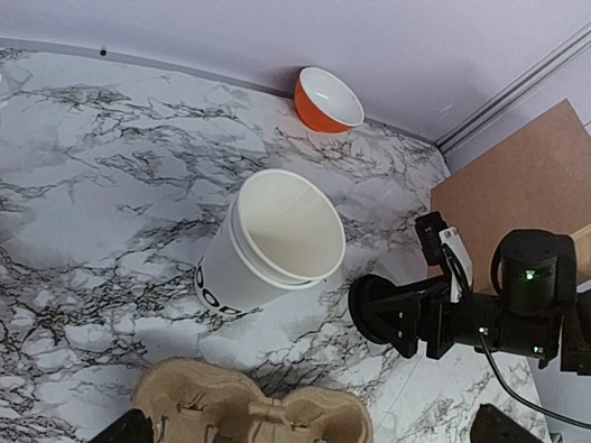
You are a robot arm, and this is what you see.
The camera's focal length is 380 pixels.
> The surface at (320, 54) or the surface at (88, 300), farther from camera?
Options: the surface at (320, 54) | the surface at (88, 300)
the surface at (320, 54)
> Estimate the distance between the camera and the surface at (258, 289).
Options: 262 millimeters | 177 millimeters
262 millimeters
> The surface at (28, 178) is how far from the camera?
Options: 131 millimeters | 621 millimeters | 285 millimeters
285 millimeters
> Is the surface at (42, 122) at less than 200 millimeters from the camera?
Options: No | Yes
No
